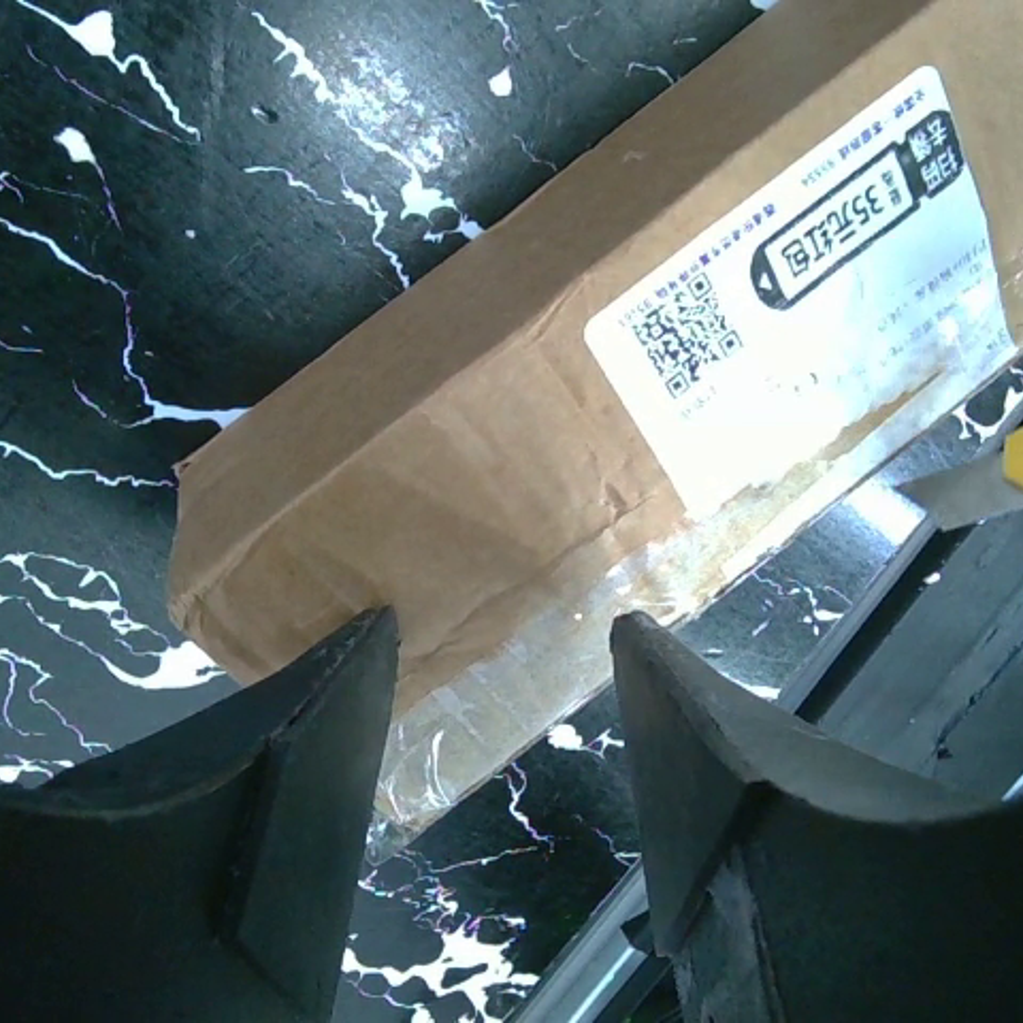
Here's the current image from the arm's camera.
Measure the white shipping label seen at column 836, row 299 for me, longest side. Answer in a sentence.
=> I'd say 7 cm.
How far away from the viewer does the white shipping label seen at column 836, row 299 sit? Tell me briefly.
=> Depth: 15 cm.
